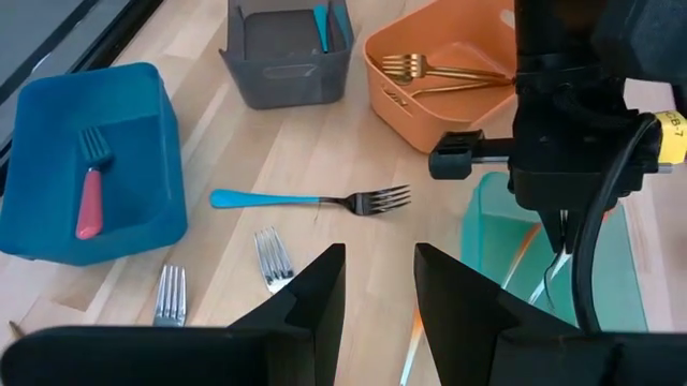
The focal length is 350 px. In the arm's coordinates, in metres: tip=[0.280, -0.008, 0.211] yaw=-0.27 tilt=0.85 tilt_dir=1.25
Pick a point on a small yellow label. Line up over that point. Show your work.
Small yellow label: pixel (669, 136)
Where the gripper would land: (344, 340)
Offset right in the picture ≈ 0.164 m
Offset up in the picture ≈ 0.081 m
Picture right, in the arm's axes = (cos(yaw), sin(yaw)) = (cos(-0.27), sin(-0.27)) = (0.964, -0.267)
Picture up, in the arm's axes = (-sin(yaw), cos(yaw)) = (0.267, 0.964)
Move = offset right × picture right + offset up × picture up = 0.164 × (0.964, -0.267) + 0.081 × (0.267, 0.964) = (0.180, 0.034) m
New position = tip + move = (0.280, -0.008) + (0.180, 0.034) = (0.460, 0.026) m
Length of the move = √(0.180² + 0.034²) = 0.183 m
Already lined up (within 0.02 m)? 0.183 ≥ 0.02, so no
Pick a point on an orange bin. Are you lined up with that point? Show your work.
Orange bin: pixel (392, 102)
Where the gripper would land: (344, 340)
Offset right in the picture ≈ 0.044 m
Offset up in the picture ≈ 0.222 m
Picture right, in the arm's axes = (cos(yaw), sin(yaw)) = (cos(-0.27), sin(-0.27)) = (0.964, -0.267)
Picture up, in the arm's axes = (-sin(yaw), cos(yaw)) = (0.267, 0.964)
Move = offset right × picture right + offset up × picture up = 0.044 × (0.964, -0.267) + 0.222 × (0.267, 0.964) = (0.102, 0.202) m
New position = tip + move = (0.280, -0.008) + (0.102, 0.202) = (0.382, 0.194) m
Length of the move = √(0.102² + 0.202²) = 0.226 m
Lined up (within 0.02 m)? 0.226 ≥ 0.02, so no
